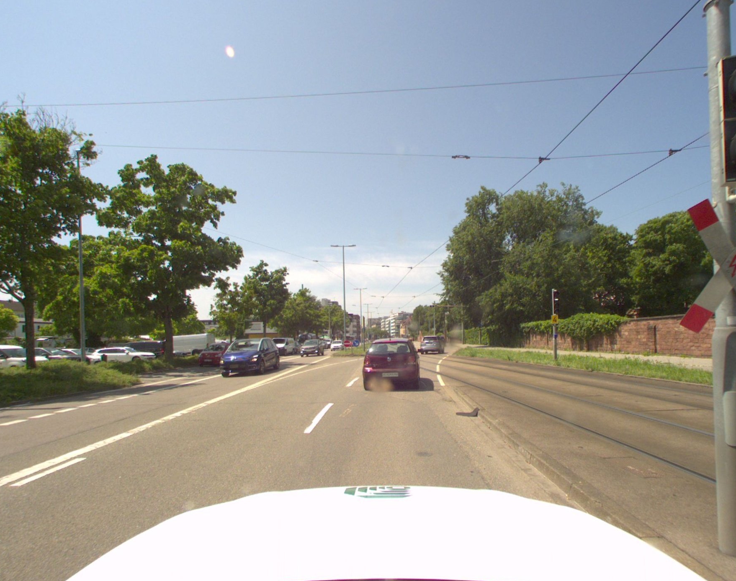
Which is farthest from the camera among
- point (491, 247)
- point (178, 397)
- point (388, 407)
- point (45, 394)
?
point (491, 247)

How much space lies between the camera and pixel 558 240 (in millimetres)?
42603

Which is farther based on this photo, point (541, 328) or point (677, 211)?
point (541, 328)

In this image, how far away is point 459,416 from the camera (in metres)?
7.29

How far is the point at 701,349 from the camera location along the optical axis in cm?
1802

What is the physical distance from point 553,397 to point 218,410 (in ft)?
24.5

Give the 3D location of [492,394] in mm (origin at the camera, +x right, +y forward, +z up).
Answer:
(2990, 9566, -2499)

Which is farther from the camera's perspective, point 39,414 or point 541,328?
point 541,328

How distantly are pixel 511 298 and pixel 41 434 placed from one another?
39.0 m

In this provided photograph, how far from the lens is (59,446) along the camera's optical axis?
5894mm

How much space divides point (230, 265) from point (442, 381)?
14696mm

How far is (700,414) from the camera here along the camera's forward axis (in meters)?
6.60

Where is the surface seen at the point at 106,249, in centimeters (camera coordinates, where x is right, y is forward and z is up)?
(-1399, 2214, 210)

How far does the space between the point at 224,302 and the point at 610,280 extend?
60.6m

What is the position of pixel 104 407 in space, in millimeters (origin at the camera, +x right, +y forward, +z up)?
(-6388, 9677, -2816)

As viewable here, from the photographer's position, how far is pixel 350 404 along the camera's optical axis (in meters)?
9.16

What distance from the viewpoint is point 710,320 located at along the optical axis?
1767 centimetres

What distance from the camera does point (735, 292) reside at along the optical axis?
5635 cm

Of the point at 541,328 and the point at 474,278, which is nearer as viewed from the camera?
the point at 541,328

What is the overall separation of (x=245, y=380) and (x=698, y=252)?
75.7 metres

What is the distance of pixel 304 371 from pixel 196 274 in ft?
37.1

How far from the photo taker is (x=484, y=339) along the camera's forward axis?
181 feet

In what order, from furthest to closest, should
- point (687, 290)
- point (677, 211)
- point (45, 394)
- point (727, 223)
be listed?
point (727, 223)
point (687, 290)
point (45, 394)
point (677, 211)
